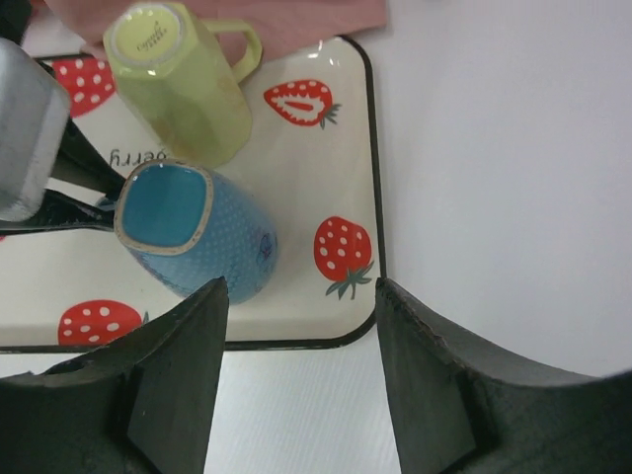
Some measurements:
between the handle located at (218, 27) and the tray located at (38, 286), the one farther from the fingertips is the tray.
In order to be centred horizontally, the blue mug would have to be shifted to the right.
For the handle versus the blue mug in the camera frame, the vertical direction is up.
the depth move for the blue mug to reach the tray located at (38, 286), relative to the camera, is farther
